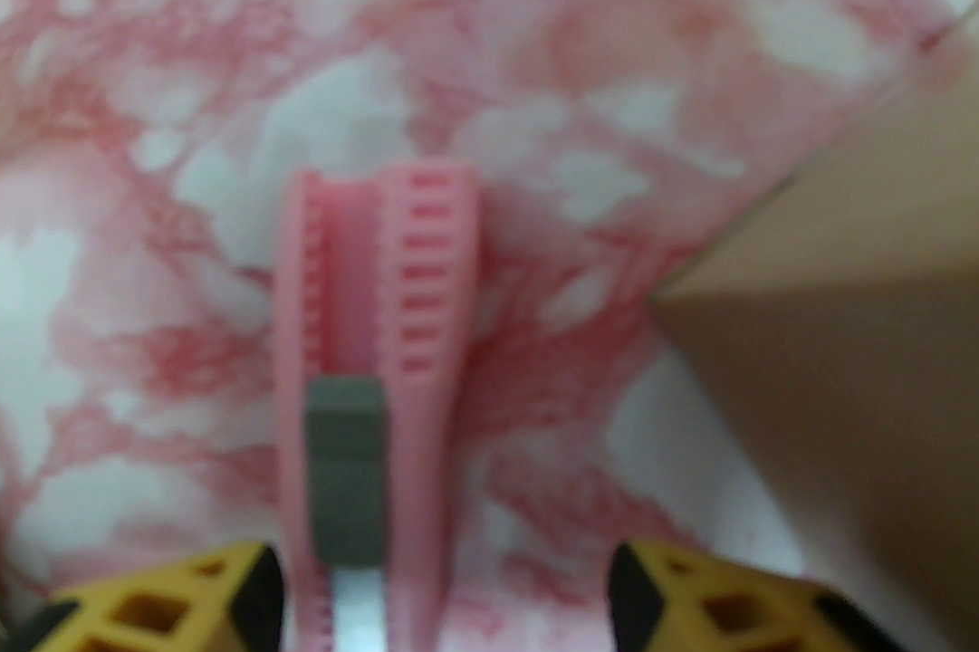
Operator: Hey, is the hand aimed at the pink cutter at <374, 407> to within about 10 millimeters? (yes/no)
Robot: No
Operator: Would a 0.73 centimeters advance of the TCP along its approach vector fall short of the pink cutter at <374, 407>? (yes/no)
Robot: Yes
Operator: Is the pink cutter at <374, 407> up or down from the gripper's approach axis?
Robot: Up
